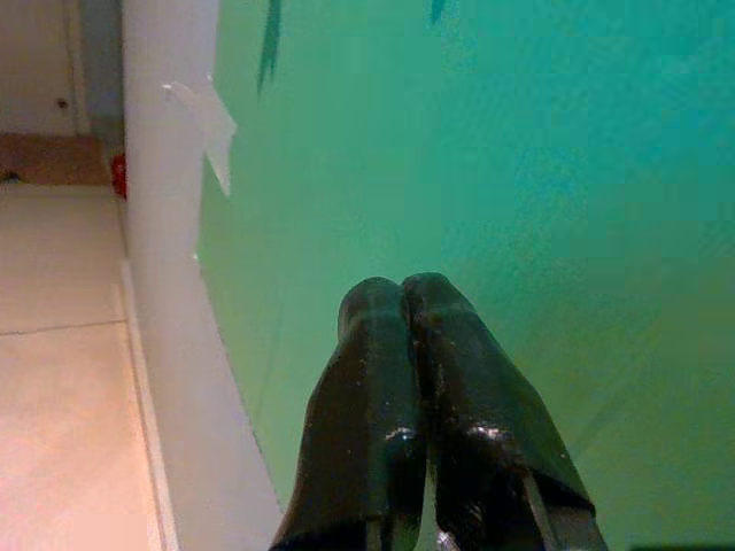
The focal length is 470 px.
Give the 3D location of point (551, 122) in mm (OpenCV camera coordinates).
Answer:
(43, -34, 106)

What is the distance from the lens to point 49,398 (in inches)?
35.39

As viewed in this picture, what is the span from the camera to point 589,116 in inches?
3.90

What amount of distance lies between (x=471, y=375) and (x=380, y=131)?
0.12 meters

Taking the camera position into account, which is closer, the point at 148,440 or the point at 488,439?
the point at 488,439

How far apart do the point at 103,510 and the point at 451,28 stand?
0.97 meters

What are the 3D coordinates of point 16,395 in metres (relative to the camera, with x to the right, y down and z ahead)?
(-0.676, 0.241, 0.891)

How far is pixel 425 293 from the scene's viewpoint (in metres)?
0.09

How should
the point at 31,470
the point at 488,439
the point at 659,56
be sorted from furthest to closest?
the point at 31,470
the point at 659,56
the point at 488,439

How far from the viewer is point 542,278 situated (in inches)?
4.38

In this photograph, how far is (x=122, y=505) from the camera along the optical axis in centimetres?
82.0

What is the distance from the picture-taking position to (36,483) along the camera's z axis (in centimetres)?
81.3

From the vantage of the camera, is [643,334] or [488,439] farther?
[643,334]

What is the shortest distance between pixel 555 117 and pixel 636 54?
0.78 inches

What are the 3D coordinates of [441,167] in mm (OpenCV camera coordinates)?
(23, -31, 141)

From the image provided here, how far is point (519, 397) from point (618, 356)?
0.05 m

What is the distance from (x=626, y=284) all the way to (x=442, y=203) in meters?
0.06

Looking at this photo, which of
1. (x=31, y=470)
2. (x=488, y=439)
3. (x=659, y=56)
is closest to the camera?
(x=488, y=439)

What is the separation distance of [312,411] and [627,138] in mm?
81

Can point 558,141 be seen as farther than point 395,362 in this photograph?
Yes

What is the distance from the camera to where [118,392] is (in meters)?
0.93

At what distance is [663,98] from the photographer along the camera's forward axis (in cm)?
8.7

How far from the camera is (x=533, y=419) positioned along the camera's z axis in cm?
6.2
